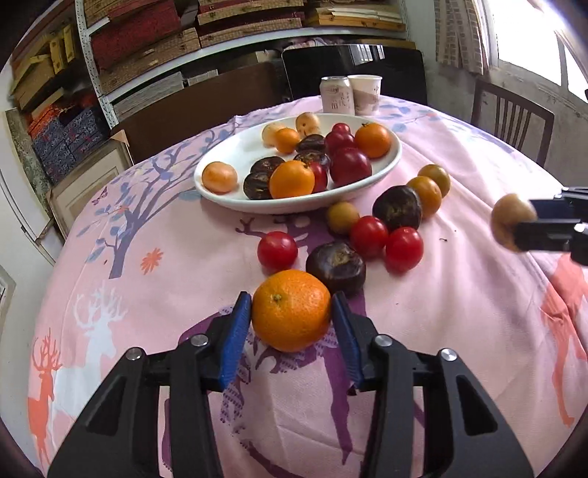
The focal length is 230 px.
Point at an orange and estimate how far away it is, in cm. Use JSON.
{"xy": [290, 304], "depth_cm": 10.9}
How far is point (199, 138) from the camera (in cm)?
45.9
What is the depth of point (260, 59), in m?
0.89
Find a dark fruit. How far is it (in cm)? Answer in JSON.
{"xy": [333, 263], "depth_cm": 14.4}
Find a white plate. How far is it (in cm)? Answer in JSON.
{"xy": [243, 148], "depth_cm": 32.8}
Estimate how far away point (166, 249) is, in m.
0.21
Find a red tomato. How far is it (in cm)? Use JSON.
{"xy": [405, 248], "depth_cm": 14.0}
